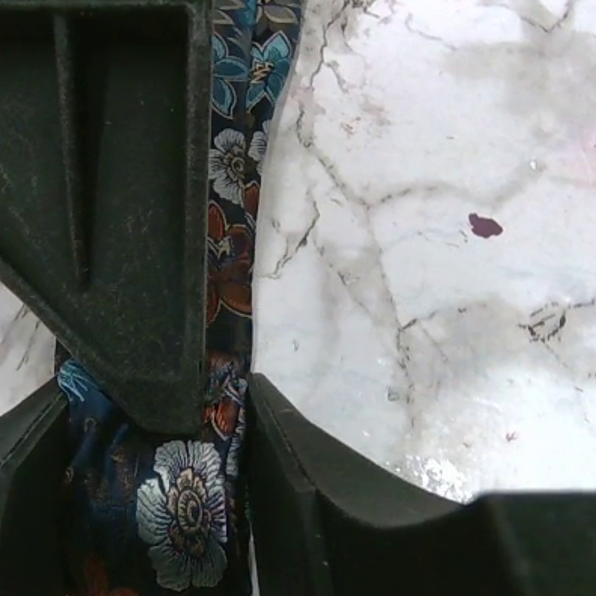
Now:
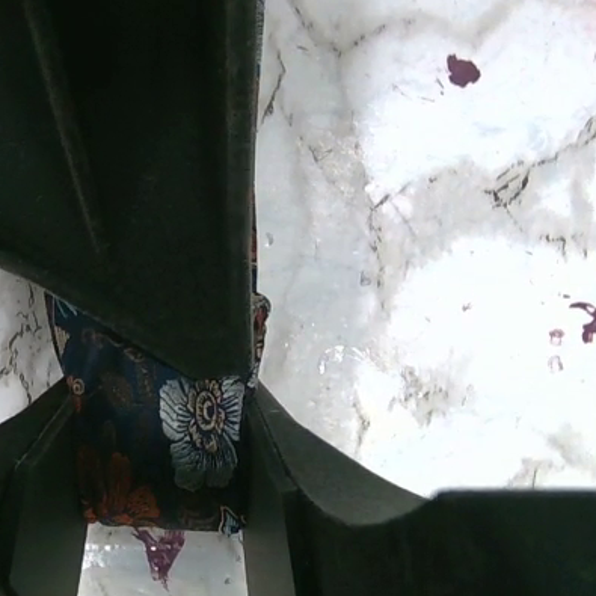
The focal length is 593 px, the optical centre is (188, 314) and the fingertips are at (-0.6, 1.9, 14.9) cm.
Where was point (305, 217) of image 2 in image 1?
[332, 331]
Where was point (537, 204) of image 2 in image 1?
[580, 343]
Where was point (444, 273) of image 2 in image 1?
[481, 398]
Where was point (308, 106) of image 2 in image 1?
[339, 242]
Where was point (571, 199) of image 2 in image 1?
out of view
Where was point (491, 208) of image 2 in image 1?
[528, 342]
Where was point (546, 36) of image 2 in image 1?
[564, 206]
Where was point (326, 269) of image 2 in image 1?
[351, 380]
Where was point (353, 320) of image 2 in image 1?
[380, 434]
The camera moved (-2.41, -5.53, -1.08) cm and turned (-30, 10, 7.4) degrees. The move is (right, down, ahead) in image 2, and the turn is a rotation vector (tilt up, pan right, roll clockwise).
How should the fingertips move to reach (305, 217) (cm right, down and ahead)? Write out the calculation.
Match in image 1: (332, 331)
Lens distortion: small
Corrected for the turn = (332, 331) rotated by (30, -10, -7.4) degrees = (215, -17)
Shift in y = -17 - 217 = -234 px
Pixels from centre = -17 - 314 = -331 px
Depth = (focal length × move down - pixels from centre × move ahead) / shift = (593 × (-5.53) - (-331) × (-1.08)) / (-234) = (-3279.29 - 357.48) / (-234) = -3636.77 / (-234) = 15.5 cm
Right of the camera = (x - centre x) × depth / focal length = (305 - 188) × 15.5 / 593 = 3.1 cm
Down from the camera = (y - centre y) × depth / focal length = (217 - 314) × 15.5 / 593 = -2.5 cm
Offset = (right, down, depth) - fingertips = (3.1, -2.5, 15.5) - (-0.6, 1.9, 14.9) = (3.7, -4.4, 0.6) cm
Between the fingers? no
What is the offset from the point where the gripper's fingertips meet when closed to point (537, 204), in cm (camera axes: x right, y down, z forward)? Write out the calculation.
Match in image 1: (580, 343)
Lens distortion: small
Corrected for the turn = (580, 343) rotated by (30, -10, -7.4) degrees = (466, -26)
Shift in y = -26 - 204 = -230 px
Pixels from centre = -26 - 314 = -340 px
Depth = (focal length × move down - pixels from centre × move ahead) / shift = (593 × (-5.53) - (-340) × (-1.08)) / (-230) = (-3279.29 - 367.2) / (-230) = -3646.49 / (-230) = 15.9 cm
Right of the camera ≈ 9.5 cm
Down from the camera ≈ -3.0 cm
Offset = (right, down, depth) - fingertips = (9.5, -3.0, 15.9) - (-0.6, 1.9, 14.9) = (10.1, -4.9, 1.0) cm
Between the fingers? no
